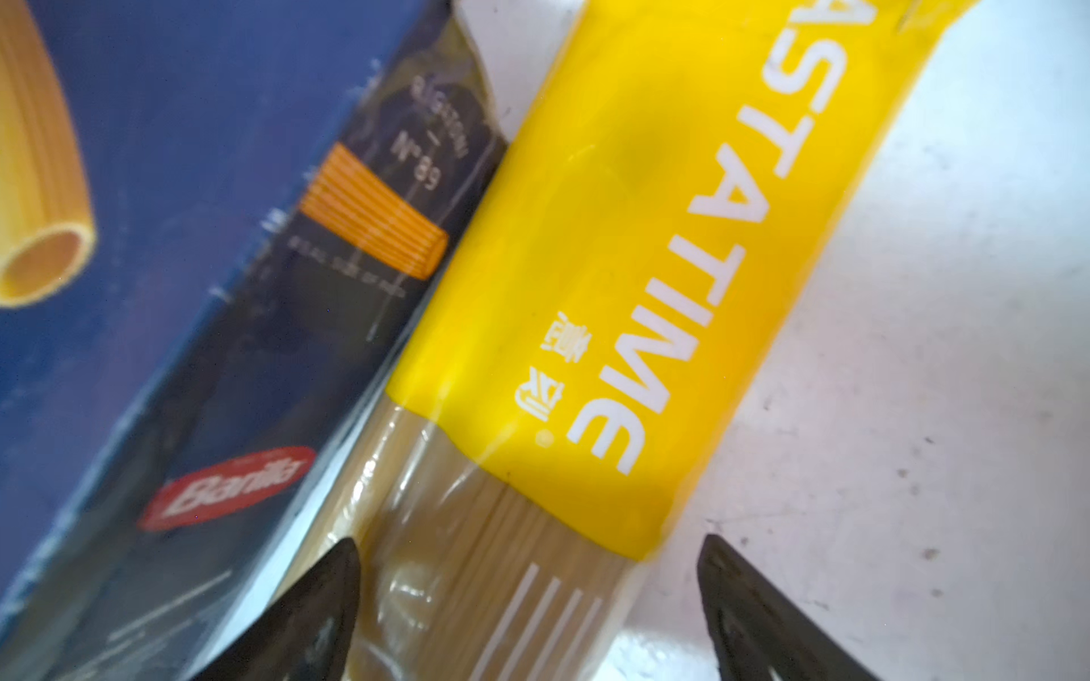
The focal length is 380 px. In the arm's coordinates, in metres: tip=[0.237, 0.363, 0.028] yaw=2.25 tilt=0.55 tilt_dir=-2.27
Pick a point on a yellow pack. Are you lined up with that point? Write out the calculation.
Yellow pack: at (709, 119)
Where the gripper would land: (518, 557)
Error right in the image: about 0.044 m
Error up in the image: about 0.094 m
Image right, in the arm's axes = (cos(yaw), sin(yaw)) = (cos(2.25), sin(2.25)) = (-0.628, 0.778)
Image up, in the arm's axes = (-sin(yaw), cos(yaw)) = (-0.778, -0.628)
Move = error right * image right + error up * image up = 0.044 * (-0.628, 0.778) + 0.094 * (-0.778, -0.628) = (-0.101, -0.025) m
Goal = tip + move = (0.237, 0.363) + (-0.101, -0.025) = (0.136, 0.338) m
Length of the move = sqrt((-0.101)^2 + (-0.025)^2) = 0.104 m
Lined up (within 0.02 m)? 0.104 >= 0.02, so no
